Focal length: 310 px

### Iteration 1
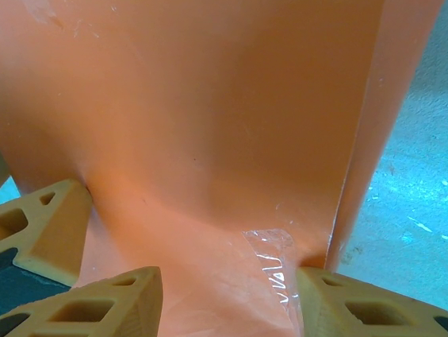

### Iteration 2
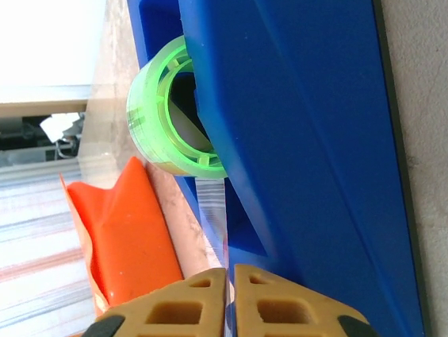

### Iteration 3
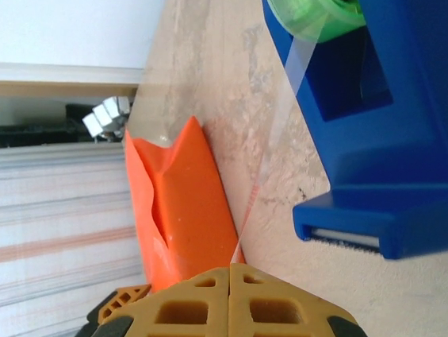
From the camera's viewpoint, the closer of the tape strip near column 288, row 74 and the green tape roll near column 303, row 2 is the green tape roll.
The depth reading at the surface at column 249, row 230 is 28.7 cm.
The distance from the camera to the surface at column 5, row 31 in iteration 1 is 10.4 cm.
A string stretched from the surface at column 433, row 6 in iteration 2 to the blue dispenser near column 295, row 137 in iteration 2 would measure 5.9 cm.
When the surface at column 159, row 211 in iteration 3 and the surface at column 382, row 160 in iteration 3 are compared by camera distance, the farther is the surface at column 159, row 211 in iteration 3.
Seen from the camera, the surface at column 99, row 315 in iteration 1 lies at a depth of 7.4 cm.
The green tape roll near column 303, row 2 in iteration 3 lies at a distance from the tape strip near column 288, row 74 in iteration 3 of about 3.2 cm.
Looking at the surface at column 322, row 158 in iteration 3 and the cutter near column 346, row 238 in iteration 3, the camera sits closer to the cutter near column 346, row 238 in iteration 3.
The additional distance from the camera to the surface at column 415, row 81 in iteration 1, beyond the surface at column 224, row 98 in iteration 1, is 3.3 cm.
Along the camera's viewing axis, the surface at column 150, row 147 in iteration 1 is 9.9 cm out.
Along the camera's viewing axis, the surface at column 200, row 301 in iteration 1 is 12.4 cm out.
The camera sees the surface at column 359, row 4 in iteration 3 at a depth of 8.6 cm.
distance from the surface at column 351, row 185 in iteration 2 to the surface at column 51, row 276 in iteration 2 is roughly 92.6 cm
